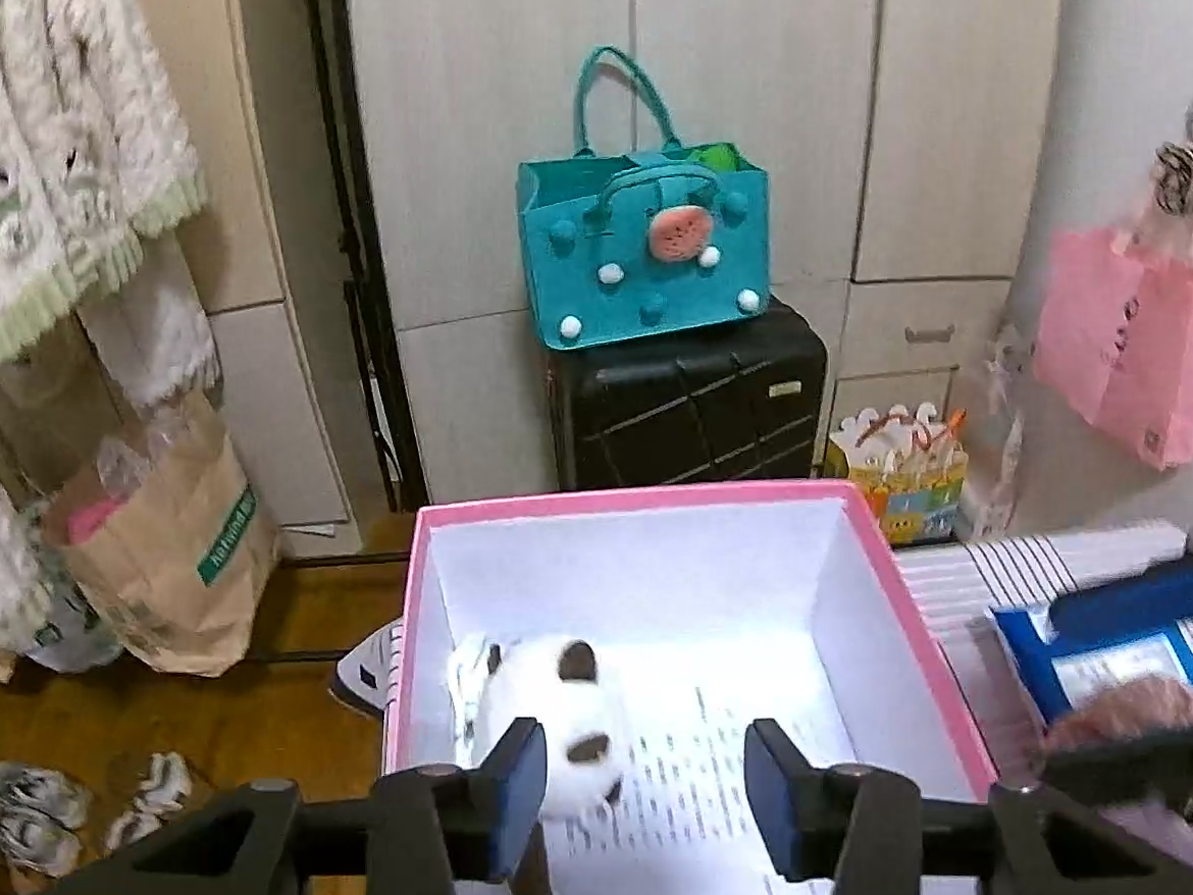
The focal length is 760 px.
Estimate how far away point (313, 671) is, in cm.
124.2
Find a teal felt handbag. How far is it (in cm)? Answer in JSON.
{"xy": [635, 244], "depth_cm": 84.1}
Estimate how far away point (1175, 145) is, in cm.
71.3
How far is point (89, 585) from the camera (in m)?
0.851
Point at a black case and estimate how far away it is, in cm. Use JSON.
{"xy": [726, 400], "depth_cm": 96.5}
